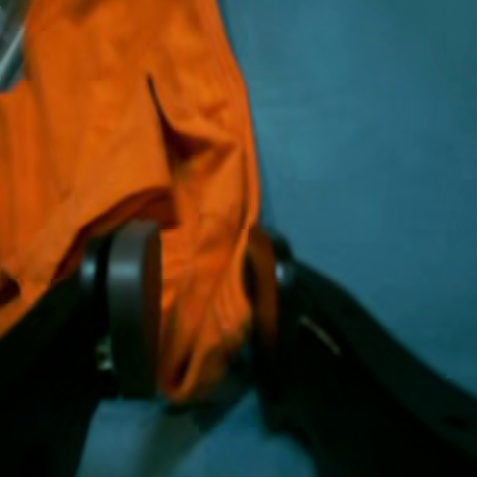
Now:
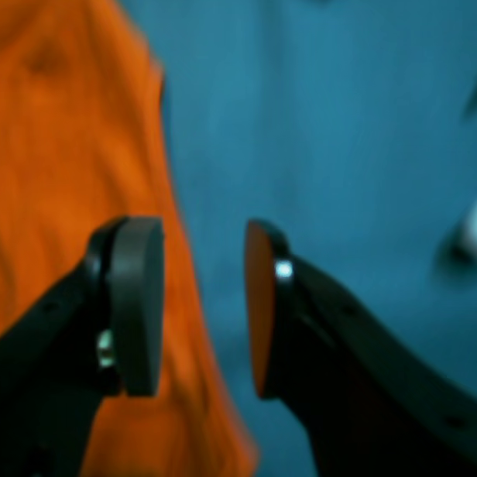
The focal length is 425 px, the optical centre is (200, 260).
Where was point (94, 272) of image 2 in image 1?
on the gripper
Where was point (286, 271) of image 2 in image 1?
on the gripper
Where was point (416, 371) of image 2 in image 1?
on the gripper
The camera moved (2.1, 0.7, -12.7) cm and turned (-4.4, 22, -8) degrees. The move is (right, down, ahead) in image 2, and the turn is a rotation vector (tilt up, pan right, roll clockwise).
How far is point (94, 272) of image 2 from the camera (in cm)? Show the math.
In image 1: it moves with the camera, so can't triangulate
Estimated depth ≈ 8.5 cm
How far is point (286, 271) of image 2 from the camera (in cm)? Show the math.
In image 1: it moves with the camera, so can't triangulate
Estimated depth ≈ 8.5 cm
